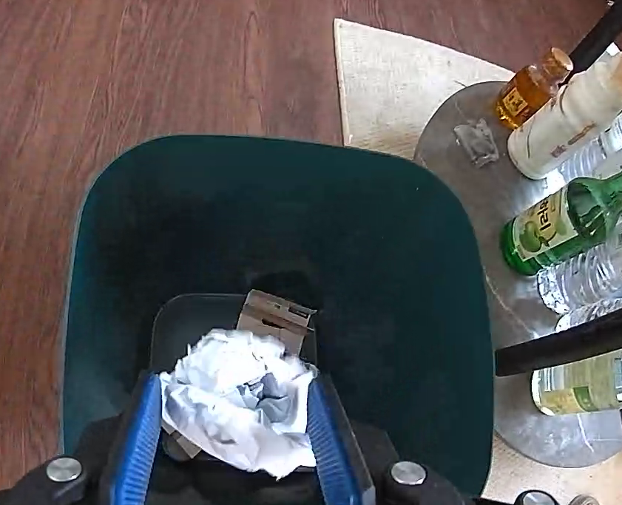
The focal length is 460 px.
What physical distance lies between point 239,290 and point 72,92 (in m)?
0.356

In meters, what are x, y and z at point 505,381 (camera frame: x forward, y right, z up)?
(0.408, 0.196, -0.122)

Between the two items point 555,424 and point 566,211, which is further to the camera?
point 555,424

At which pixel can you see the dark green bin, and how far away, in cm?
(120, 239), 26.5 cm

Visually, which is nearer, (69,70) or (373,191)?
(373,191)

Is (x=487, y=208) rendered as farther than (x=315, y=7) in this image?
No

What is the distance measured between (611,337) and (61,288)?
52.4 cm

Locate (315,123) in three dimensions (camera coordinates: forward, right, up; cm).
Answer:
(60.2, 0.9, 17.5)

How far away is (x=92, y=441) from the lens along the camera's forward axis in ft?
0.263

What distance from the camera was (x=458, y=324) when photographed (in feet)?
0.880

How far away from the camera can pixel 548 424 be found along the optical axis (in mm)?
408

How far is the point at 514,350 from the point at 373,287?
5.88 inches

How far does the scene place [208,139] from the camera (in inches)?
9.03

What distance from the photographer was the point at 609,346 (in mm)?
276

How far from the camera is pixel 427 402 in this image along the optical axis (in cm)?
29.0

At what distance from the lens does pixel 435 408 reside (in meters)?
0.278

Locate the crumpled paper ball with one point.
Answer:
(242,409)

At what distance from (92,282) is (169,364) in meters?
0.250

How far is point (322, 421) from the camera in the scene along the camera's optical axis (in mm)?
101
